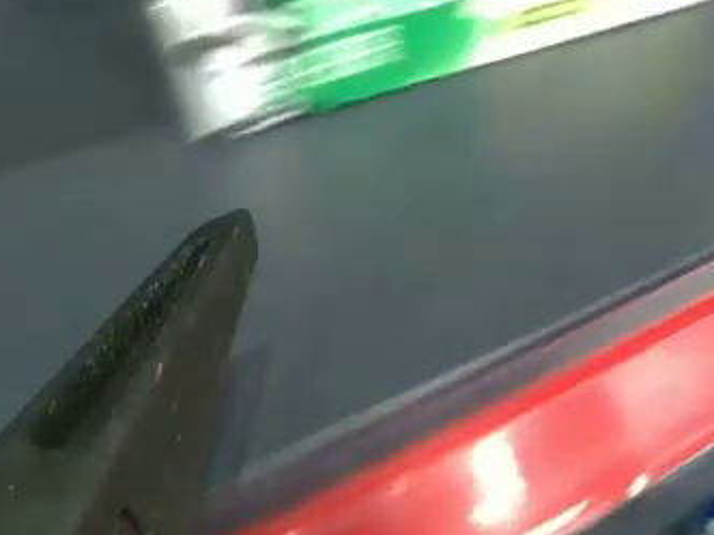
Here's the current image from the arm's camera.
Estimate the camera's range to the spot at (100, 177). (in cm) Round it.
about 23 cm
Estimate the camera's range to the spot at (250, 353). (in cm) Round it.
about 17 cm
Estimate the camera's range to the green box at (439, 1). (in cm) Round it.
about 25 cm
Estimate the camera's range to the spot at (370, 142). (in cm) Round it.
about 24 cm
Estimate the camera's range to the spot at (495, 147). (in cm) Round it.
about 23 cm
Estimate the camera's range to the spot at (117, 415). (in cm) Round it.
about 9 cm
distance from the green box at (439, 1) to the spot at (89, 273)? (in cm) Round it.
about 15 cm
